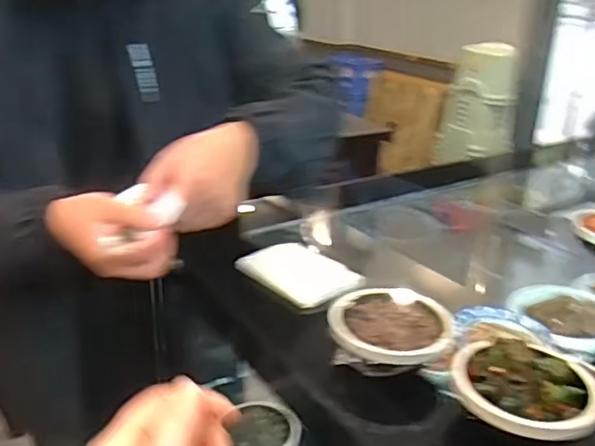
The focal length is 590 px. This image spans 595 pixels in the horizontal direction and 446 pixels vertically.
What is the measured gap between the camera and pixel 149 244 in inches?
23.64

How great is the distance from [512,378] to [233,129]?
37.6 centimetres

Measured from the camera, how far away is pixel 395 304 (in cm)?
58.5

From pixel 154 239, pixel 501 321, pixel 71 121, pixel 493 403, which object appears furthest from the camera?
pixel 501 321

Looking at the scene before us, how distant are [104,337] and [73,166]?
25.0 cm

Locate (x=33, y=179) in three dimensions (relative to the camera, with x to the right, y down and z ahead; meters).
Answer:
(-0.333, -0.055, 0.748)

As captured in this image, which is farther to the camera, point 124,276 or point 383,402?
point 124,276

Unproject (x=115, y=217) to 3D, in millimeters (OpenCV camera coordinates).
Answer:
(-185, -5, 604)

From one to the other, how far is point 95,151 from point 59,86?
93mm

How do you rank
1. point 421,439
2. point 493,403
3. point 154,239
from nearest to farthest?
point 493,403, point 421,439, point 154,239

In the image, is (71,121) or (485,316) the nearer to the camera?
(71,121)

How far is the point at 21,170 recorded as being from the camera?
2.429 feet

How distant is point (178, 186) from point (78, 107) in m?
0.258

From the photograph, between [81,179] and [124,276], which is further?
[81,179]

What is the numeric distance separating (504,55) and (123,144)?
2320 mm

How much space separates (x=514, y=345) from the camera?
0.510 metres

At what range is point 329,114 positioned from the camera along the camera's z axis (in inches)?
31.90

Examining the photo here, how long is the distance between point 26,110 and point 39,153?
54mm

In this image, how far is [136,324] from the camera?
0.866m

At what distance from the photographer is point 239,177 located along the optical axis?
666 mm

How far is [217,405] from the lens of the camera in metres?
0.335

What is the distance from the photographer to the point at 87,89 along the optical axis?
30.75 inches

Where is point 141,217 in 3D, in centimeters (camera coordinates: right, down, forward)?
(-15.9, -0.5, 60.5)
